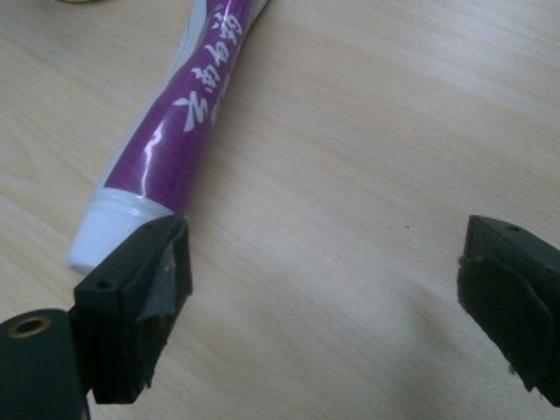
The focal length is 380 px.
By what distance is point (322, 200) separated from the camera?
0.141 m

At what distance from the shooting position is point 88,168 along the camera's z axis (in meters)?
0.154

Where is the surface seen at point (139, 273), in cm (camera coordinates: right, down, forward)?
(-2.4, 1.1, 6.6)

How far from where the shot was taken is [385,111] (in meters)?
0.158

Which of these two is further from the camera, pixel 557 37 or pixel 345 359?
pixel 557 37

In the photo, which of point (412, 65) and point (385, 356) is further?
point (412, 65)

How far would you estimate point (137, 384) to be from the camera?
0.066m

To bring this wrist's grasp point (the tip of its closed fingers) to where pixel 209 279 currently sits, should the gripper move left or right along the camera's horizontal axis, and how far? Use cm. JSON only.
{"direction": "left", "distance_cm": 3.6}

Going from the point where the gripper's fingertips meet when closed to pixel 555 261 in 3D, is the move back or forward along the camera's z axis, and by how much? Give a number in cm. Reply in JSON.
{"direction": "back", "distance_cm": 4.4}

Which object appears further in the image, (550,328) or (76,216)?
(76,216)

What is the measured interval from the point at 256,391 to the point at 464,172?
0.107m

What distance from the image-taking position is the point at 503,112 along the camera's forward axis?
0.502ft

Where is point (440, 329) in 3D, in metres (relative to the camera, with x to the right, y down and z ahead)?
(0.050, 0.037, 0.117)

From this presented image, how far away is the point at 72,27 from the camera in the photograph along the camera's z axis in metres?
0.196

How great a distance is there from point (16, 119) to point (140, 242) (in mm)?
136

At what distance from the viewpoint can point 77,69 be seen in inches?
7.15

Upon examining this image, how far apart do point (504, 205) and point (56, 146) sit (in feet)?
0.584

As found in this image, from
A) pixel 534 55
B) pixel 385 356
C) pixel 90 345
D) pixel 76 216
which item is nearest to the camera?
pixel 90 345

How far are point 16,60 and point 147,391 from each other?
0.172 metres

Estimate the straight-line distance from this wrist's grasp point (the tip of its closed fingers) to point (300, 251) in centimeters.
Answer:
2.2

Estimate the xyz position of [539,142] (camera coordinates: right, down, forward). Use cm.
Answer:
(10.2, -2.6, 14.5)

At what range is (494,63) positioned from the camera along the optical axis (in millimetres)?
165

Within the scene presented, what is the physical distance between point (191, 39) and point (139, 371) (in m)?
0.126

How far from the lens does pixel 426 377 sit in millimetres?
111

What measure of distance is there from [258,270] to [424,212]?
6.3 centimetres

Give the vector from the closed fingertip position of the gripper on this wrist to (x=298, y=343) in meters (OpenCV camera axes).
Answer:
(-0.006, 0.035, 0.006)

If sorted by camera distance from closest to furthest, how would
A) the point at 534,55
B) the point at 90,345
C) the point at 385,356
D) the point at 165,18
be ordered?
the point at 90,345 < the point at 385,356 < the point at 534,55 < the point at 165,18
